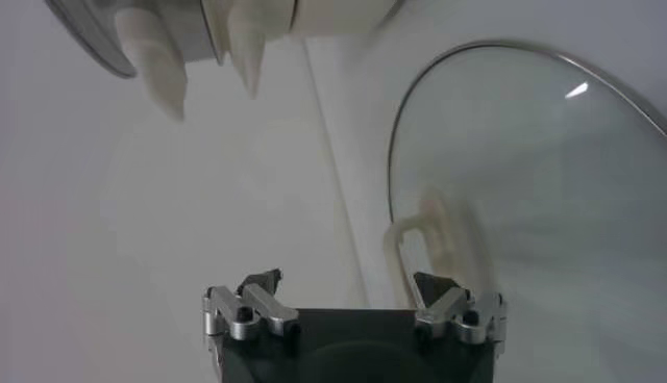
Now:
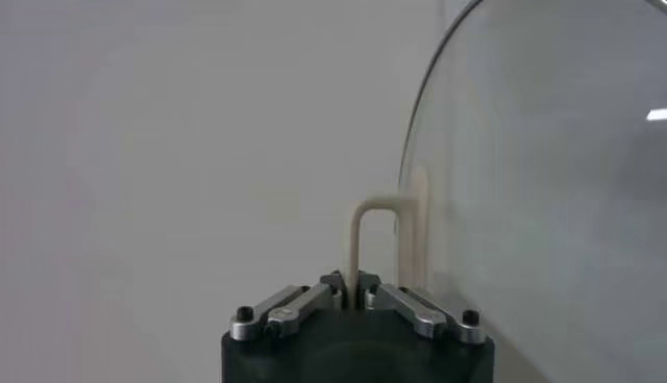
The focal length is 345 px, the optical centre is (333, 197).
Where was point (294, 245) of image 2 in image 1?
out of view
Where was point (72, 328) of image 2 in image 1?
out of view
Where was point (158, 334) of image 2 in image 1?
out of view
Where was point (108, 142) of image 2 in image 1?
out of view
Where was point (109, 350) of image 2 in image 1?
out of view
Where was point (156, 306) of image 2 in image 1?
out of view
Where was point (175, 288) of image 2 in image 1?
out of view
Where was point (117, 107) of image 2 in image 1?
out of view
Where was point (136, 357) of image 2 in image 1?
out of view
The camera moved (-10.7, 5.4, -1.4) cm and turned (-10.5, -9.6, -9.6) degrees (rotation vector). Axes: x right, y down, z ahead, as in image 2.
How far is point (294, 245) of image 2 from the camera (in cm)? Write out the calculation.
Same point in image 1: out of view, so can't triangulate
Depth ≈ 46.2 cm
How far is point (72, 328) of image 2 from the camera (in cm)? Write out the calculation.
Same point in image 1: out of view, so can't triangulate
Depth ≈ 48.0 cm
